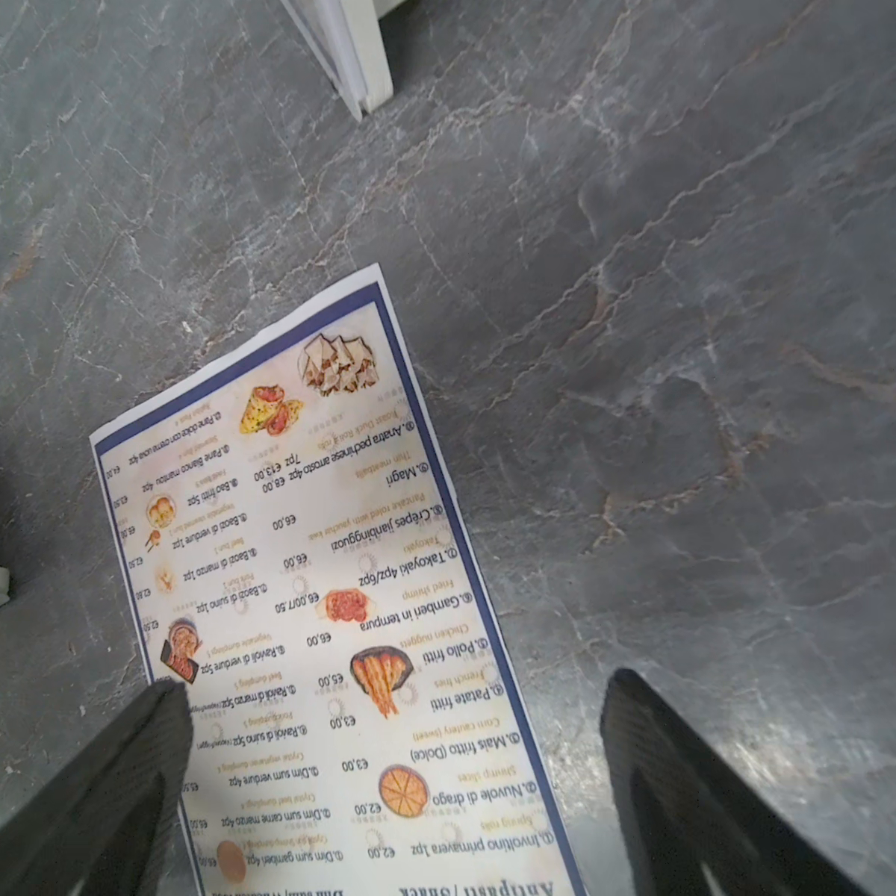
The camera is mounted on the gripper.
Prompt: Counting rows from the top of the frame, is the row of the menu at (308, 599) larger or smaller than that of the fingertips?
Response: Smaller.

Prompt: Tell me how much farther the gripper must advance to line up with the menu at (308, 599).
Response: Around 67 mm.

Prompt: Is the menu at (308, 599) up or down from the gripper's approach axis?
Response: Down.

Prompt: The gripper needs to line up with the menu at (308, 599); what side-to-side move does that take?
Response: 29 mm to the left.

